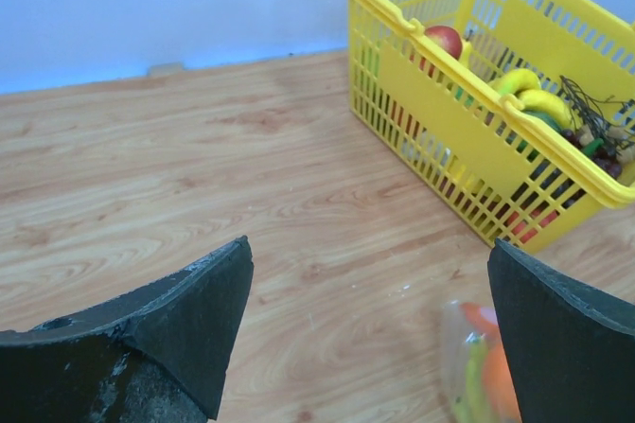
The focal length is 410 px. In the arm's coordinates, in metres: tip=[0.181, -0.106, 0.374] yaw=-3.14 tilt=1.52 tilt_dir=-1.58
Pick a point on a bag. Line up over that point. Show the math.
Bag: pixel (477, 366)
Spot straight below the gripper: (323, 412)
Gap right in the picture ≈ 0.183 m
Gap up in the picture ≈ 0.056 m
Picture right, in the arm's axes = (cos(yaw), sin(yaw)) = (cos(-3.14), sin(-3.14)) = (-1.000, -0.002)
Picture up, in the arm's axes = (-sin(yaw), cos(yaw)) = (0.002, -1.000)
Move = gap right · picture right + gap up · picture up = 0.183 · (-1.000, -0.002) + 0.056 · (0.002, -1.000) = (-0.183, -0.056) m
Goal = tip + move = (0.181, -0.106) + (-0.183, -0.056) = (-0.002, -0.162) m
Length of the move = √((-0.183)² + (-0.056)²) = 0.191 m
Already lined up (within 0.02 m)? 0.191 ≥ 0.02, so no
